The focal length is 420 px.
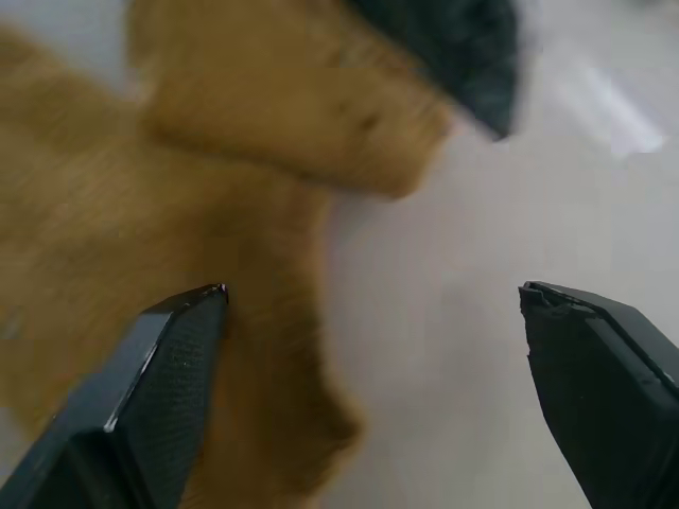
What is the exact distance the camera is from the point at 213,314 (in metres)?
0.087

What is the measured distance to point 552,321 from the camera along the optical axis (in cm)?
8.5

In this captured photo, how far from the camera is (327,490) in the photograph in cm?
8.6

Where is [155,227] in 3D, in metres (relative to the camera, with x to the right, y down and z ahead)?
(-0.042, -0.007, 0.099)

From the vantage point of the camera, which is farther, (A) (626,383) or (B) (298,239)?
(B) (298,239)

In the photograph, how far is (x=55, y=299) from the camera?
8.9 cm

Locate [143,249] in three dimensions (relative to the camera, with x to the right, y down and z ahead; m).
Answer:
(-0.044, -0.001, 0.097)

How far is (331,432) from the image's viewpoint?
0.284 ft

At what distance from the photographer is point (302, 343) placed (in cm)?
9.3

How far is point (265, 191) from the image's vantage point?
0.344ft

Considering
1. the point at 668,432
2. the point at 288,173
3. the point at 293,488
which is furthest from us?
the point at 288,173

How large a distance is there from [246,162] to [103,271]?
4.3cm

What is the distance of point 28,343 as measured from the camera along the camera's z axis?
89mm

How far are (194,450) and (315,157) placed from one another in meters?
0.073

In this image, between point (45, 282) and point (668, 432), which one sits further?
point (45, 282)

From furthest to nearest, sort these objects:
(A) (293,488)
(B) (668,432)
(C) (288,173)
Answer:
1. (C) (288,173)
2. (A) (293,488)
3. (B) (668,432)

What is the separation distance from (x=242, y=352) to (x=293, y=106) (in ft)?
0.208

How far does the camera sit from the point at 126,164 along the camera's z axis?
103 mm

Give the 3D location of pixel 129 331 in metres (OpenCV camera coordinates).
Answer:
(-0.034, 0.013, 0.070)

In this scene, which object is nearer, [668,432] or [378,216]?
[668,432]

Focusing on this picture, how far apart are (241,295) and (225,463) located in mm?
36

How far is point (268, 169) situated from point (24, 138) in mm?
63

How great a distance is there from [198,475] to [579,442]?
2.90 inches
